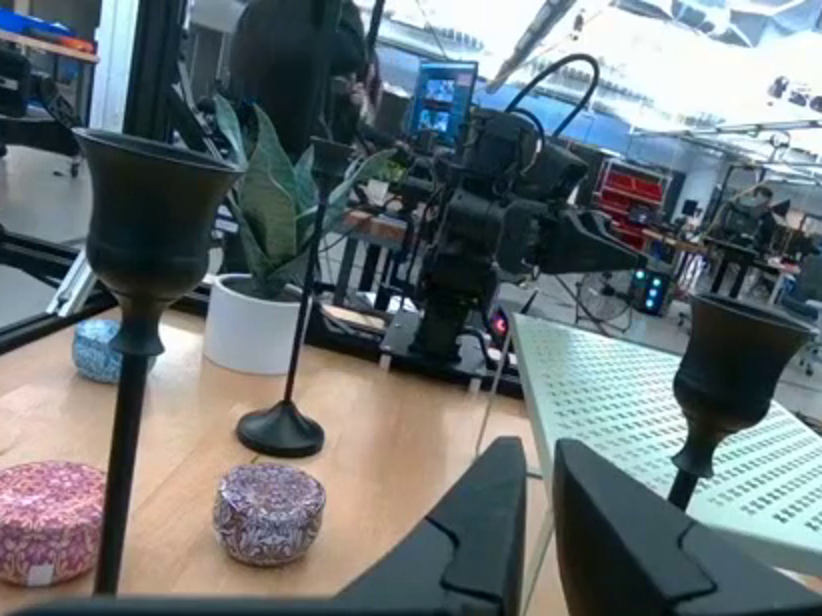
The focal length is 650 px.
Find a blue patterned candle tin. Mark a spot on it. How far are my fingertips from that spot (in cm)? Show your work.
Where the fingertips would meet: at (545, 466), depth ≈ 10.9 cm
Blue patterned candle tin: at (97, 361), depth ≈ 51.1 cm
Forward = object depth − fingertip depth = 51.1 − 10.9 = 40.2 cm
Right of the fingertips ≈ -31.6 cm
Down from the fingertips ≈ -1.4 cm
Distance = √(forward² + right² + down²) = √(40.2² + (-31.6)² + (-1.4)²) = 51.2 cm
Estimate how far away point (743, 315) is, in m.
0.148
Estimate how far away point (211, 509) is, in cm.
40.9
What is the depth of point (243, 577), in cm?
35.8
